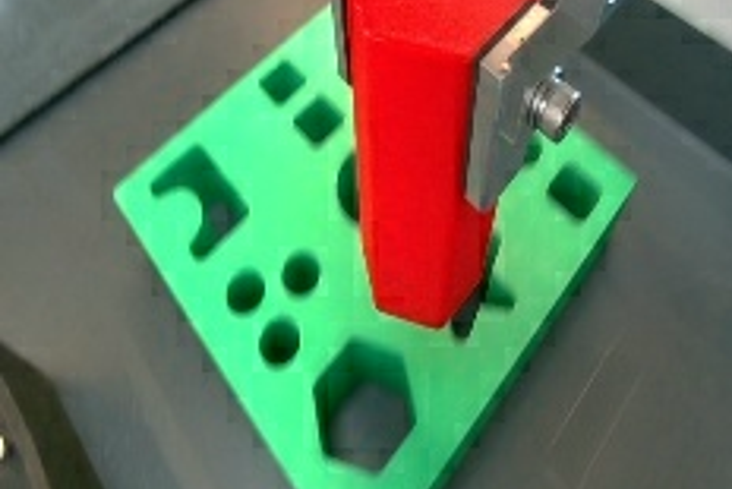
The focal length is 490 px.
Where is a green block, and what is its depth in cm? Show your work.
Pixel: (247, 212)
Endpoints: (161, 152), (506, 384)
Apparent size = sqrt((506 - 161)**2 + (384 - 152)**2) = 416 px
Physical size ~ 24.0 cm
Depth = focal length * physical size / apparent size = 490 * 24.0 / 416 = 28.3 cm
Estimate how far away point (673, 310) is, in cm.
31.7
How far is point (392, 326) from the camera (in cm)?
26.5
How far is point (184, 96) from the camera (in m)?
0.409
